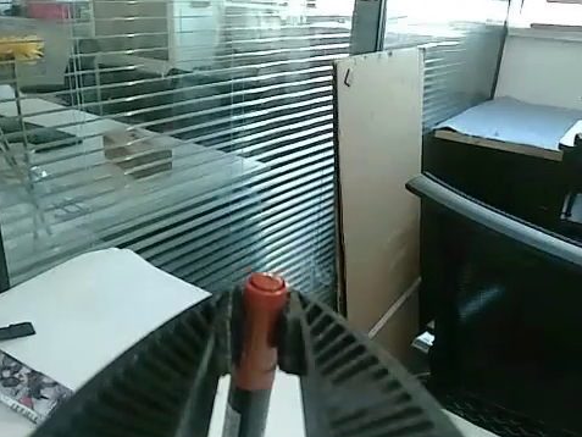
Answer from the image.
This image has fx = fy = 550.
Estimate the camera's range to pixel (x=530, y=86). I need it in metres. approximately 1.878 metres
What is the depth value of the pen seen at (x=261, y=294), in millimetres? approximately 129 millimetres
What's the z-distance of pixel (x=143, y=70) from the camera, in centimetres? approximately 84.2 centimetres
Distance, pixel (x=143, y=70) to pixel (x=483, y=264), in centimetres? approximately 57.6 centimetres
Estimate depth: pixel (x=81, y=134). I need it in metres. approximately 0.795 metres
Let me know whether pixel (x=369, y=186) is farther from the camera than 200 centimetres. no
